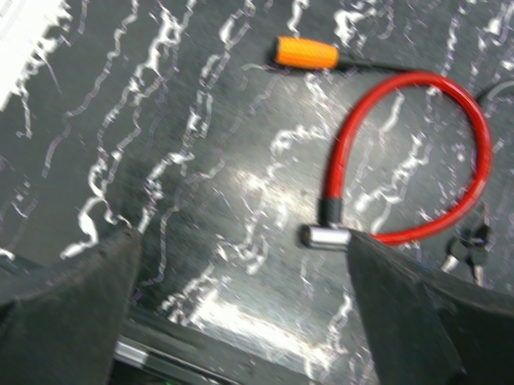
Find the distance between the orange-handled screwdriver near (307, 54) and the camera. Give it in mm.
341 millimeters

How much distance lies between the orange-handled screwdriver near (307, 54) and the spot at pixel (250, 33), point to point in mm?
64 millimeters

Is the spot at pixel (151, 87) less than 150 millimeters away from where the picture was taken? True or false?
false

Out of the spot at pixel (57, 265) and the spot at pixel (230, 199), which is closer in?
the spot at pixel (57, 265)

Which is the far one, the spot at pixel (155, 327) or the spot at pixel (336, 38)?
the spot at pixel (336, 38)

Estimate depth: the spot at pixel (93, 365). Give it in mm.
104 millimeters

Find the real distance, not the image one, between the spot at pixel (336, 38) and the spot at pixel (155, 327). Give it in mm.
346 millimeters

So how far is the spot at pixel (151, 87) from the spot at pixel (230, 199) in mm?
132 millimeters

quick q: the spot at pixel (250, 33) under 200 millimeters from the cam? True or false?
false

